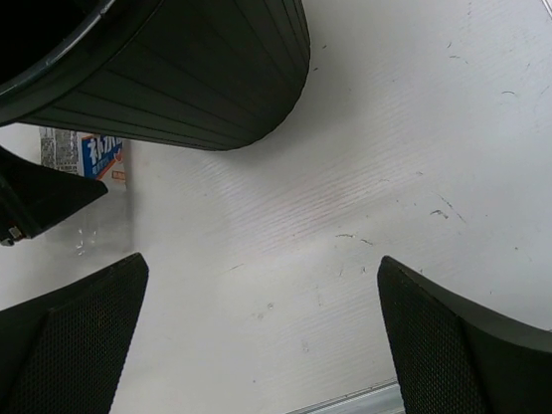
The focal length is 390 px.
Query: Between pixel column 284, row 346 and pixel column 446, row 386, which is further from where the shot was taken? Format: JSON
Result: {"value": "pixel column 284, row 346"}
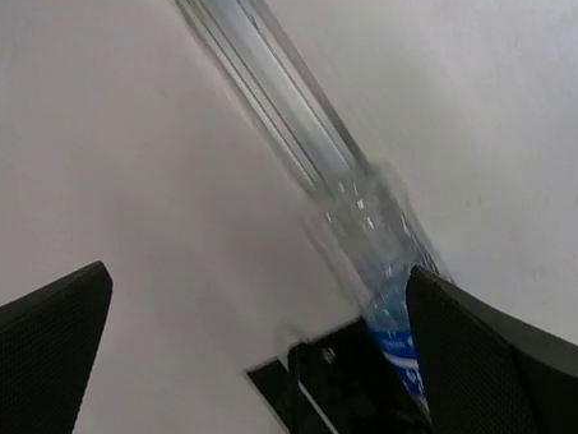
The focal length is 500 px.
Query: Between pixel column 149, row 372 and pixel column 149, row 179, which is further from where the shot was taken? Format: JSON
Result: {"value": "pixel column 149, row 372"}
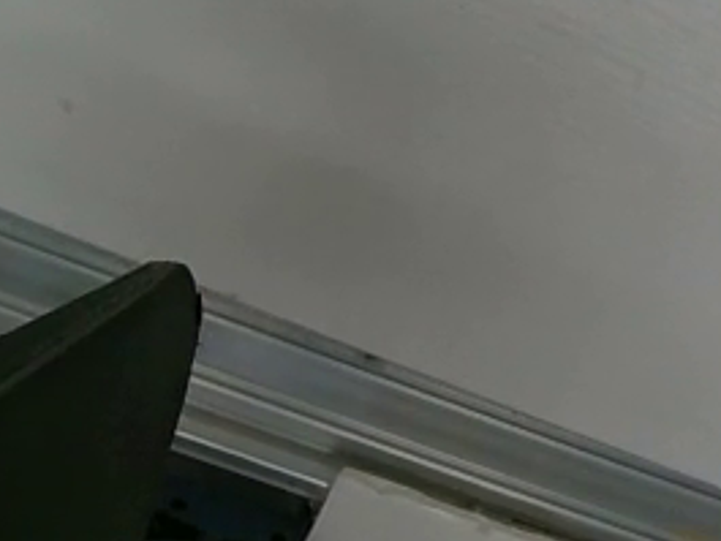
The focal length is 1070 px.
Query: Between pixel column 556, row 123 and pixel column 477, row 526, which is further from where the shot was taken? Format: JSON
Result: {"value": "pixel column 477, row 526"}
